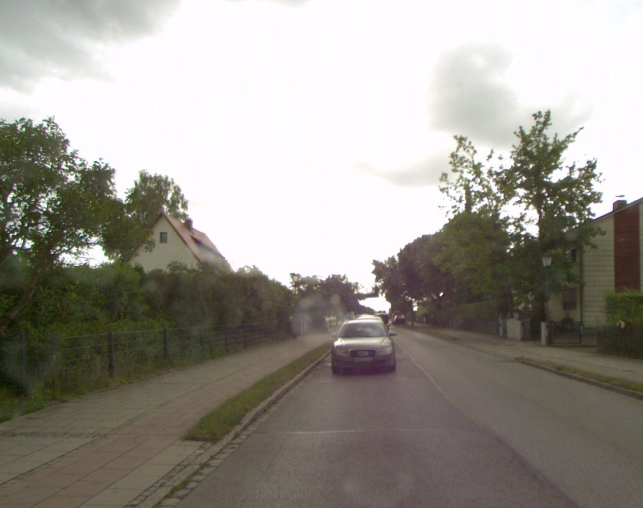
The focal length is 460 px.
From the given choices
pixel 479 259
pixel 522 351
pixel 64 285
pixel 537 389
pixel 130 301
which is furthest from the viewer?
pixel 479 259

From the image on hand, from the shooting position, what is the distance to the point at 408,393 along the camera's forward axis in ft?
30.3

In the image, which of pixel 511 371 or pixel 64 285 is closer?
pixel 64 285

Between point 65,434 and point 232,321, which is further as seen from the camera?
point 232,321

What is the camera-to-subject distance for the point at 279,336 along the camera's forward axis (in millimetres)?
25694

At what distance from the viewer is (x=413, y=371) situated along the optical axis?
12.8 metres

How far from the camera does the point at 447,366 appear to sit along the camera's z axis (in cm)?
1413

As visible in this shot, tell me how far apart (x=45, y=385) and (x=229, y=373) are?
16.0 ft

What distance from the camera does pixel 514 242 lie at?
29.5m

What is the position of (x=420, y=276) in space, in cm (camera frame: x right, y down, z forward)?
(1242, 292, 5647)

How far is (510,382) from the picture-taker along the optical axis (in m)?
10.4

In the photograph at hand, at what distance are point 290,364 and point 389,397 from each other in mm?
6344

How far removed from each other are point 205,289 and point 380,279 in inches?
1993

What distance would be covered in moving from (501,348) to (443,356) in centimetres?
478

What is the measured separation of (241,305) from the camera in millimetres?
20447

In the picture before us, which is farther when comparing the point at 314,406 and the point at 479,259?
the point at 479,259

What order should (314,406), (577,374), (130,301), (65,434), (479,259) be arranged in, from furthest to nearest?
(479,259) > (130,301) > (577,374) > (314,406) > (65,434)

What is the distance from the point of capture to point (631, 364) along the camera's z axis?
12360 mm

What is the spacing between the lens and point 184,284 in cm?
1580

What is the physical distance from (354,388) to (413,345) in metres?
14.1

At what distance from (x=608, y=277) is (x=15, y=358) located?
93.1 ft

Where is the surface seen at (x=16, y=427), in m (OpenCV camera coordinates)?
(-4.28, 2.49, 6.70)

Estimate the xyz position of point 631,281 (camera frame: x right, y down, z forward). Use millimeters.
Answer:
(18314, 1576, 25667)
